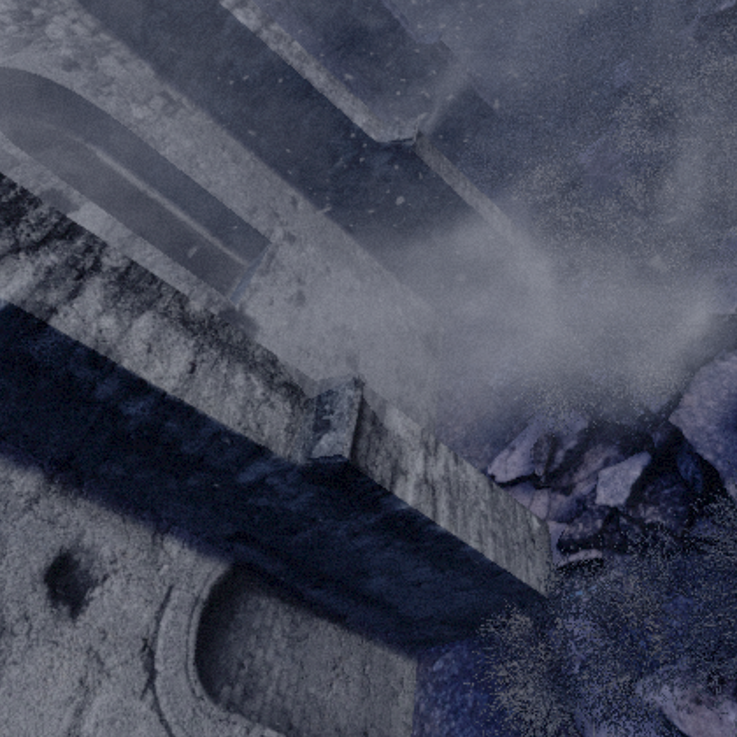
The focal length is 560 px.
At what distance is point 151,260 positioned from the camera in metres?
4.75

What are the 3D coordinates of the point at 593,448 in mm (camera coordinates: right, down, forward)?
(1849, 630, 4594)

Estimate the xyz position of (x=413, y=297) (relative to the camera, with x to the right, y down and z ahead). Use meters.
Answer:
(0.62, -0.98, 7.45)

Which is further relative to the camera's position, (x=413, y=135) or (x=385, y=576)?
(x=413, y=135)

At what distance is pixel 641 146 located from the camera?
6034mm

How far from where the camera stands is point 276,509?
3.61 meters

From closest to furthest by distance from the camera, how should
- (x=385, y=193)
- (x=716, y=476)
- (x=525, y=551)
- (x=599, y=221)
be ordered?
(x=716, y=476), (x=525, y=551), (x=599, y=221), (x=385, y=193)

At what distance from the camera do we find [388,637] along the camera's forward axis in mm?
4781

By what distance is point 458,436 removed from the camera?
6.08 m

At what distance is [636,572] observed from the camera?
348 centimetres

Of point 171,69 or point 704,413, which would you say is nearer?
point 704,413

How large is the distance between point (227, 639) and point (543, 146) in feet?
24.1

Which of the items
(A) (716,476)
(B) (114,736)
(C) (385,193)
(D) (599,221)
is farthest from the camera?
(C) (385,193)

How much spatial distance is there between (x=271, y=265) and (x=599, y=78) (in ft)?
18.7

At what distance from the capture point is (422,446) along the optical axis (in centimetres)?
369

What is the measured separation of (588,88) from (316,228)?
4.57m

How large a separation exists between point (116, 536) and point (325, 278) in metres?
3.49

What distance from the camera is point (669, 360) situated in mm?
4315

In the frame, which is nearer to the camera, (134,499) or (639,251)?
(134,499)

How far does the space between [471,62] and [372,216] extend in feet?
36.4

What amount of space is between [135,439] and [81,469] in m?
0.59

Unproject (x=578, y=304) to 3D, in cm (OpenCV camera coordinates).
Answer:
(201, -63, 524)

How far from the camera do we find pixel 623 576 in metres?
3.45
